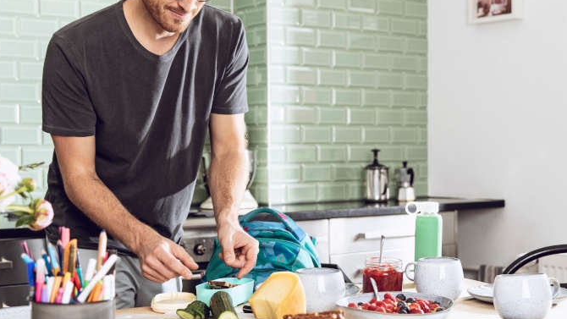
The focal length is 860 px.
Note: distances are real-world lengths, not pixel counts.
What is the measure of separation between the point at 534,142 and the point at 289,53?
1.18 m

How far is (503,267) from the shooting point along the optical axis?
12.7 ft

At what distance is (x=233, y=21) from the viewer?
2.50m

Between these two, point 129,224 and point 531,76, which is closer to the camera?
point 129,224

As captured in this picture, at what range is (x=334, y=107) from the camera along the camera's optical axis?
409 cm

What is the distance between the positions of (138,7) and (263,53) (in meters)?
1.56

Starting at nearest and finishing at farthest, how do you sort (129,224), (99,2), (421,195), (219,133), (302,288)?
1. (302,288)
2. (129,224)
3. (219,133)
4. (99,2)
5. (421,195)

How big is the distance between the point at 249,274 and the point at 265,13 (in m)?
1.81

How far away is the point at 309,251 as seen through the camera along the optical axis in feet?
7.83

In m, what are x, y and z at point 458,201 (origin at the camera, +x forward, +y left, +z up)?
(3.93, -0.80, -0.19)

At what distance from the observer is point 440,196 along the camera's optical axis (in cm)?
429

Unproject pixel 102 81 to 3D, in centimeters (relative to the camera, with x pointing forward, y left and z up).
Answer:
(232, 48, 21)

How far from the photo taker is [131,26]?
2.35m

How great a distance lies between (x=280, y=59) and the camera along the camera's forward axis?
3.89 metres

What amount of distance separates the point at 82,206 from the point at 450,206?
209 cm

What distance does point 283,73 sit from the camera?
12.8 ft

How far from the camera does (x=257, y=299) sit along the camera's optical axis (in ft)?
5.57

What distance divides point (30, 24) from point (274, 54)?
105 centimetres

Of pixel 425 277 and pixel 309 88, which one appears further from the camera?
pixel 309 88

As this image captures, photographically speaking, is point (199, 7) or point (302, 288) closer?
point (302, 288)

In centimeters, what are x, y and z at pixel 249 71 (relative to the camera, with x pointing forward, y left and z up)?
(398, 16, 41)

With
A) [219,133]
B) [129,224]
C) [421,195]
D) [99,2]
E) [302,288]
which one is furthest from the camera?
[421,195]

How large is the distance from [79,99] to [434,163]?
246 cm
